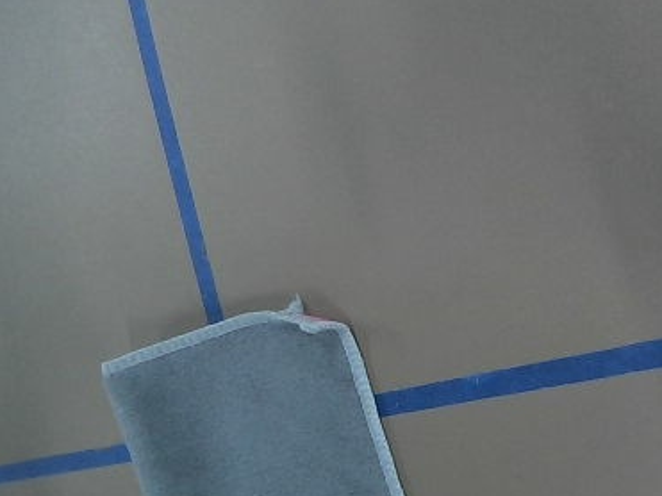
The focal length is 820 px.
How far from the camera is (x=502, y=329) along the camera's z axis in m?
0.32

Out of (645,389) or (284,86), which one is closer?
(645,389)

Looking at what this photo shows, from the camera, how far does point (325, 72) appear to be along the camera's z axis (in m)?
0.35

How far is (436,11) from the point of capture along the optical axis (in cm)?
32.0

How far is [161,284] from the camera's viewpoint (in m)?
0.42

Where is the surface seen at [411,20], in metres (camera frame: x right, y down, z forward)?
(0.032, -0.091, 0.326)

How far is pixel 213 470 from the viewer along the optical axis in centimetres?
40.3

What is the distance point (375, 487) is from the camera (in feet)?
1.16

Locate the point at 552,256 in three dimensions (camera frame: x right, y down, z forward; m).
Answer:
(0.082, 0.003, 0.301)

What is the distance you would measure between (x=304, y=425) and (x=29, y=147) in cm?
22.1

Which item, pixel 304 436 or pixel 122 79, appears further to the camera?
pixel 122 79

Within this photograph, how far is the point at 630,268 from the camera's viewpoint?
11.20 inches

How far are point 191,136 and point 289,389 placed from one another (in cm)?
12.8

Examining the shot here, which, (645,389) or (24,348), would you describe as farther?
(24,348)

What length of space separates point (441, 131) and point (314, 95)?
2.50 inches

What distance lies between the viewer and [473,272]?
32.0 centimetres

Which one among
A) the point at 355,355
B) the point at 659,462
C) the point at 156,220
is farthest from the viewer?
the point at 156,220

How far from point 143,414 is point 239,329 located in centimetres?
7.7

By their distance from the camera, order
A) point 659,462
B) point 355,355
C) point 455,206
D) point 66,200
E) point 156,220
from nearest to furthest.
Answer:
point 659,462 → point 455,206 → point 355,355 → point 156,220 → point 66,200

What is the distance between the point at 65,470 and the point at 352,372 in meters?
0.20

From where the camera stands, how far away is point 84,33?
1.419 ft

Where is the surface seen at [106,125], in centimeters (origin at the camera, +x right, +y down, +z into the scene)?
(-11.2, -6.2, 42.9)

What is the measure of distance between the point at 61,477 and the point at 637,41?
1.219 feet
